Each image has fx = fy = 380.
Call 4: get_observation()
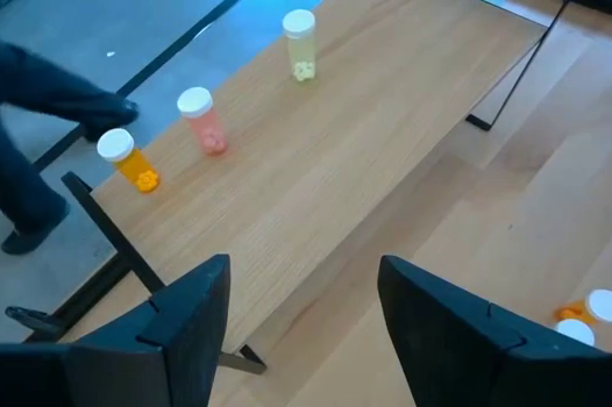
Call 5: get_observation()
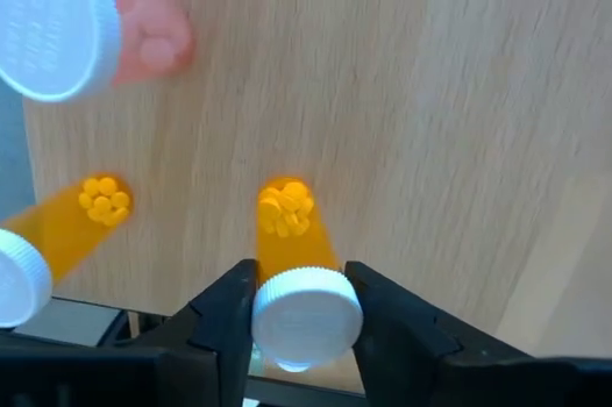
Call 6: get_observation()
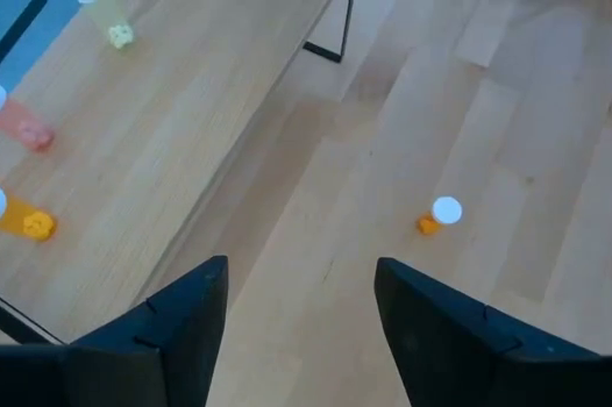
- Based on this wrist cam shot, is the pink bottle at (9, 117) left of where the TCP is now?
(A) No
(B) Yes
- (B) Yes
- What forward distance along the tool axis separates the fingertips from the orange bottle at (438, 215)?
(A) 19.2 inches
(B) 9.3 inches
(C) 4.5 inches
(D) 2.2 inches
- (B) 9.3 inches
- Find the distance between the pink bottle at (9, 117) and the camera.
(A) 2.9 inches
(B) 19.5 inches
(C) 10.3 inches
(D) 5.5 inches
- (C) 10.3 inches
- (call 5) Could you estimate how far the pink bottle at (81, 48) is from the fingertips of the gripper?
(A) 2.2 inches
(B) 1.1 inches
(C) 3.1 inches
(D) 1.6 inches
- (C) 3.1 inches
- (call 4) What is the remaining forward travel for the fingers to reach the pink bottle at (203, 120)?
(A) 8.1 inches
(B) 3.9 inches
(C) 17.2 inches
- (A) 8.1 inches
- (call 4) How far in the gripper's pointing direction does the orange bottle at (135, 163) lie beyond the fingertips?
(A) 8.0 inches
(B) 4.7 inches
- (A) 8.0 inches
